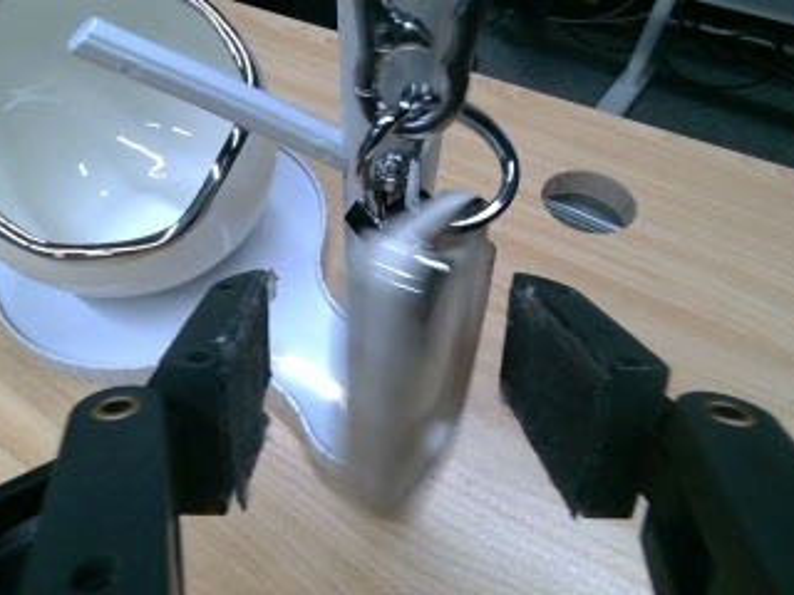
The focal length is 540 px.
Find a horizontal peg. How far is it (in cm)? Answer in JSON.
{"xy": [192, 80], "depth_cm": 9.4}
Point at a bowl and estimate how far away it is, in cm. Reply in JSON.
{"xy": [90, 137], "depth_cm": 25.6}
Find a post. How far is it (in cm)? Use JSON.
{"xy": [353, 48], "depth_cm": 8.6}
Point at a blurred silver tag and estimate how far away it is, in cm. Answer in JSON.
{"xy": [403, 360], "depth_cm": 12.0}
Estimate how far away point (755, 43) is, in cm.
151.2
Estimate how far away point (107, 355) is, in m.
0.229
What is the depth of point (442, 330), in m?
0.108
